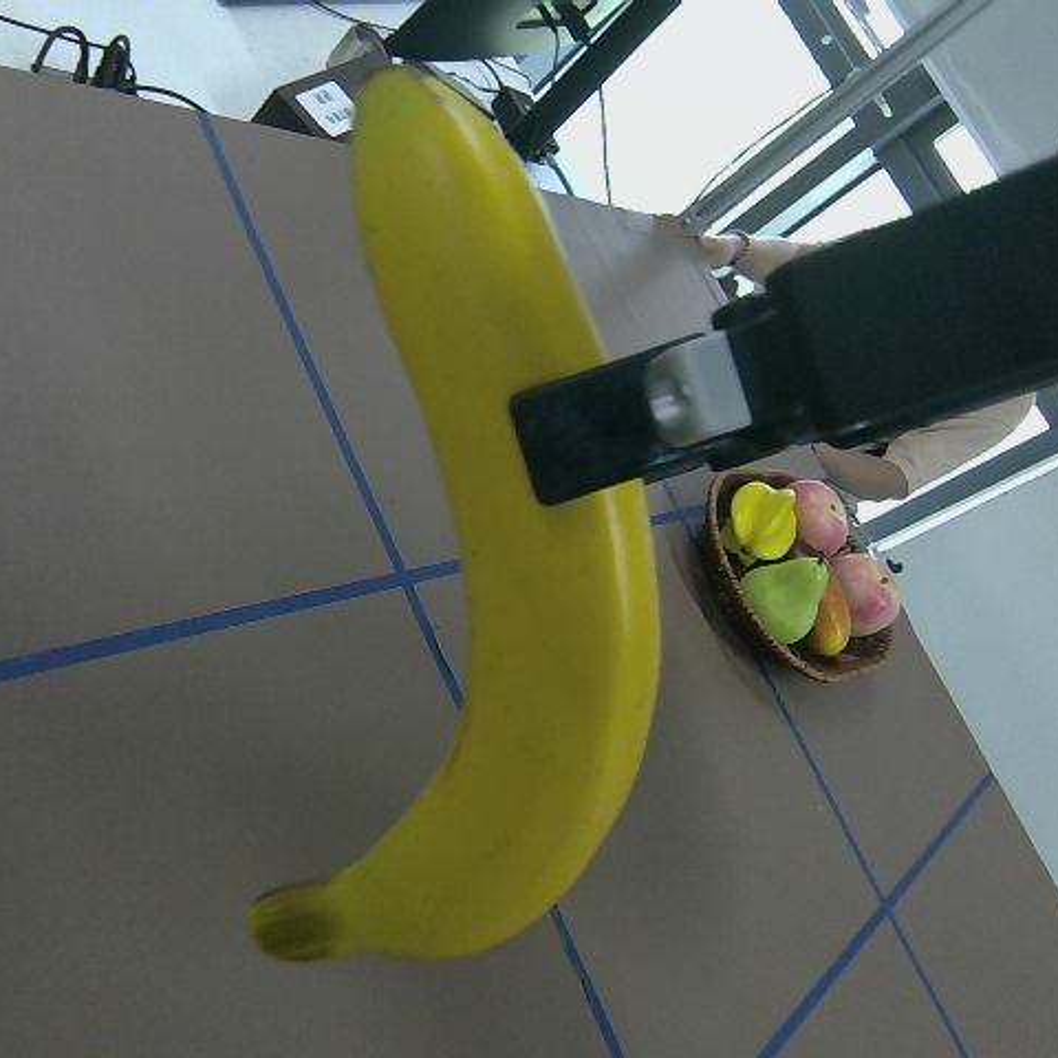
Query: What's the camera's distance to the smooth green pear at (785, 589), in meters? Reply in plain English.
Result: The range from the camera to the smooth green pear at (785, 589) is 0.932 m.
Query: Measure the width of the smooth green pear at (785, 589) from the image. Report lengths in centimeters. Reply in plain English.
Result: For the smooth green pear at (785, 589), the width is 6.5 cm.
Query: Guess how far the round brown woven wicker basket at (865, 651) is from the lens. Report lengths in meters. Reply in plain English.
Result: In camera coordinates, the round brown woven wicker basket at (865, 651) has a depth of 1.053 m.
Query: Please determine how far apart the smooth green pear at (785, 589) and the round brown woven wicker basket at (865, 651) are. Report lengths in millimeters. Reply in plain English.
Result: Taking depth into account, the smooth green pear at (785, 589) and the round brown woven wicker basket at (865, 651) are 186 mm apart.
